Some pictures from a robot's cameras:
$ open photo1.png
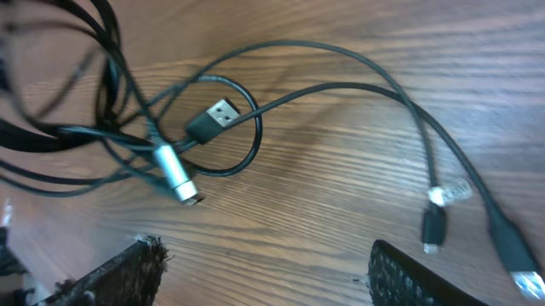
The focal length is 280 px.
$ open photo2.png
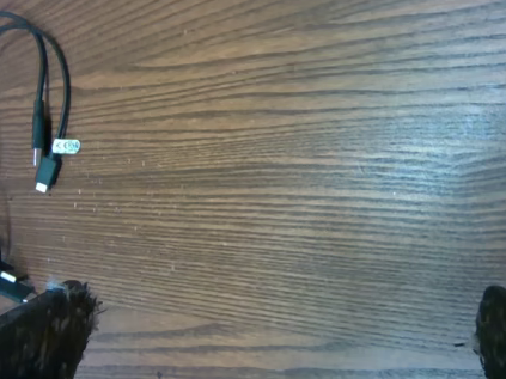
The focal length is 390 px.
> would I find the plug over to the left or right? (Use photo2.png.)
left
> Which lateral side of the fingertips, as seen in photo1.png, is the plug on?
right
